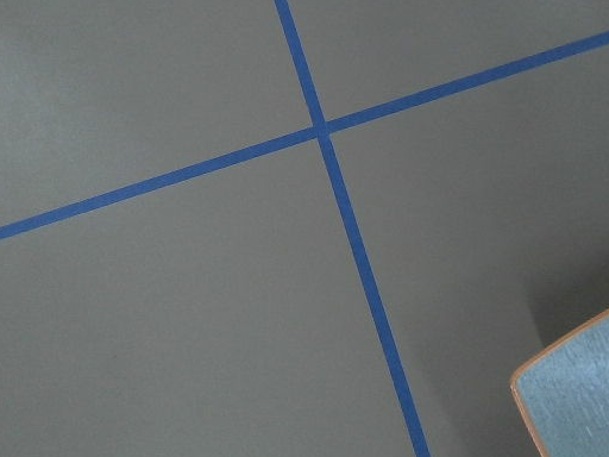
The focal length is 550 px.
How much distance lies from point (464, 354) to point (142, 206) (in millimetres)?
278

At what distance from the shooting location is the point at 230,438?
42.8 centimetres

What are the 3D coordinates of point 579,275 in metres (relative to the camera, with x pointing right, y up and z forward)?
(0.205, -0.035, 0.406)

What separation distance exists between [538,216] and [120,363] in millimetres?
343

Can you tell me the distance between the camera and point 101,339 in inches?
17.64

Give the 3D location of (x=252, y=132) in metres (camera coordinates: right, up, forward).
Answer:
(-0.042, 0.078, 0.448)

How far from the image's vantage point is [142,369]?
442mm

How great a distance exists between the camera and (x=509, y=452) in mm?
402

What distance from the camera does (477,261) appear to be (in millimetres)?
416

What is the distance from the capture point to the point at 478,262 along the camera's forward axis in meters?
0.42

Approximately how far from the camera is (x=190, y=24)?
1.518 feet

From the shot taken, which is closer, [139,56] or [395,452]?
[395,452]

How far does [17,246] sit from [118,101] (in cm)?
14.5

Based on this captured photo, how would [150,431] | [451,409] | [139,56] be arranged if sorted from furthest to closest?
[139,56]
[150,431]
[451,409]

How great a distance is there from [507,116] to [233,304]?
0.852 feet

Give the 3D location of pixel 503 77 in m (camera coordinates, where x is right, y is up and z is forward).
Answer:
(0.157, 0.119, 0.426)

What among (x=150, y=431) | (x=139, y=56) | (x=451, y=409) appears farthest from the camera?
(x=139, y=56)

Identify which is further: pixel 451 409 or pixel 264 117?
pixel 264 117

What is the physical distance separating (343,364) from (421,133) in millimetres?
189

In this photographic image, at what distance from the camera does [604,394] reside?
356 millimetres

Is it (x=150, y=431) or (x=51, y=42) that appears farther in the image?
(x=51, y=42)

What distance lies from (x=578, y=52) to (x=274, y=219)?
0.895 ft

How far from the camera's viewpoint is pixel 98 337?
448mm
